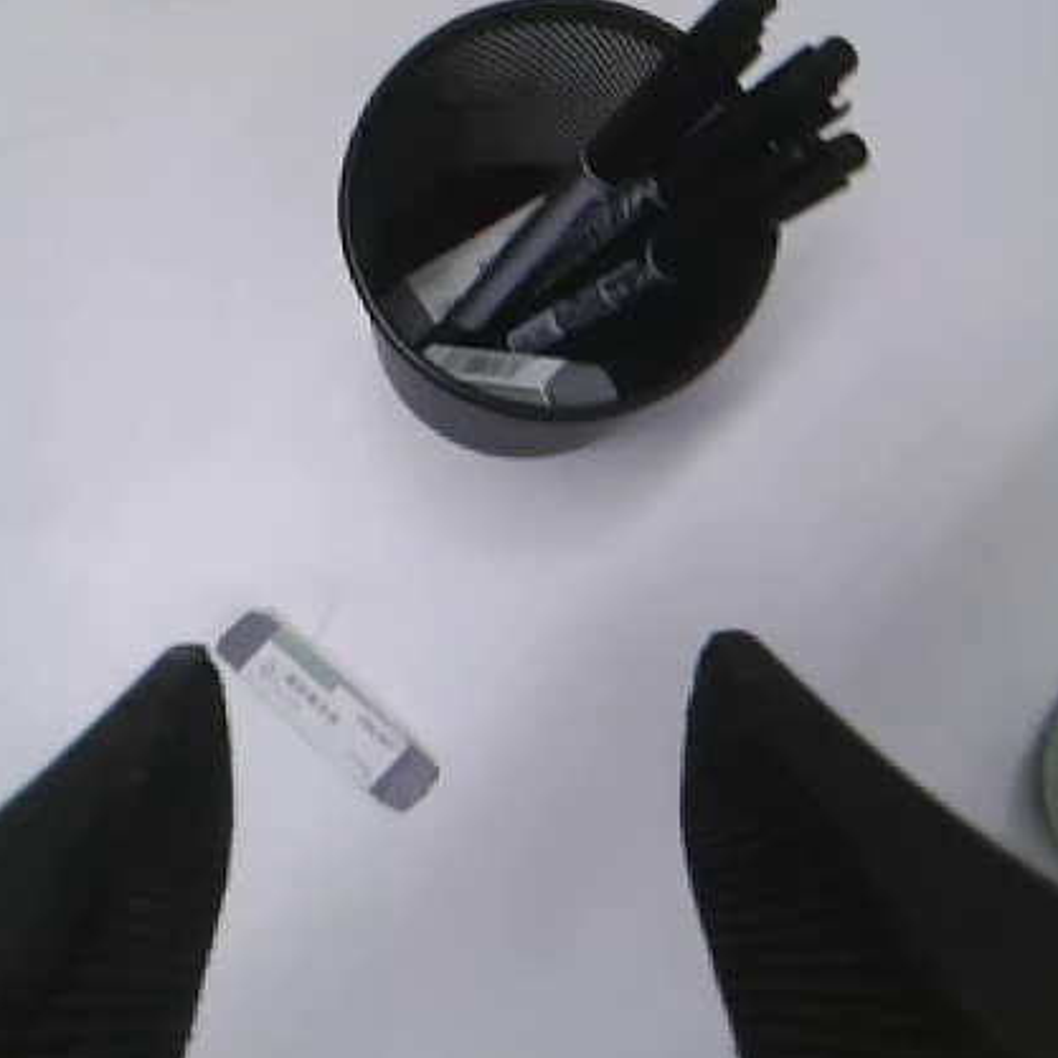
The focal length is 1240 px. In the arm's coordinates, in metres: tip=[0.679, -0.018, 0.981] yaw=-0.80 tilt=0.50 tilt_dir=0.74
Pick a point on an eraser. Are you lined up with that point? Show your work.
Eraser: pixel (516, 371)
Going straight down, the gripper lands at: (441, 631)
Gap right in the picture ≈ 0.015 m
Gap up in the picture ≈ 0.057 m
Picture right, in the arm's axes = (cos(yaw), sin(yaw)) = (cos(-0.80), sin(-0.80)) = (0.697, -0.717)
Picture up, in the arm's axes = (-sin(yaw), cos(yaw)) = (0.717, 0.697)
Move = gap right · picture right + gap up · picture up = 0.015 · (0.697, -0.717) + 0.057 · (0.717, 0.697) = (0.051, 0.029) m
Goal = tip + move = (0.679, -0.018) + (0.051, 0.029) = (0.730, 0.011) m
Distance to move = √(0.051² + 0.029²) = 0.059 m
Lined up (within 0.02 m)? 0.059 ≥ 0.02, so no
